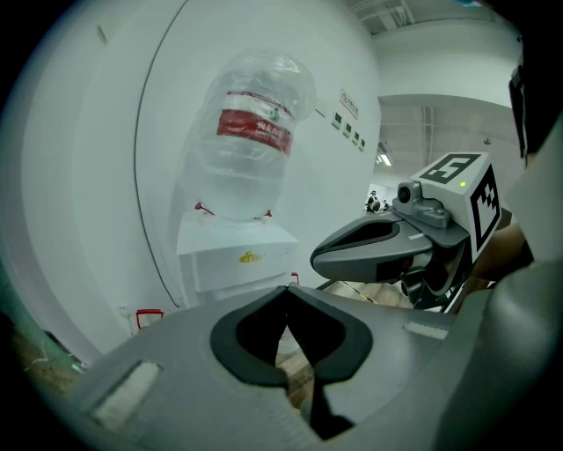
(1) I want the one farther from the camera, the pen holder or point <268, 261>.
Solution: I can't spot any pen holder.
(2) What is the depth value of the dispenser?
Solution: ~10.2in
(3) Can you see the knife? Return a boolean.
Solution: false
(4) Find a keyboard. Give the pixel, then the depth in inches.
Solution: I don't see a keyboard.
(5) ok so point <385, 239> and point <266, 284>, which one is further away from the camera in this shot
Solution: point <266, 284>
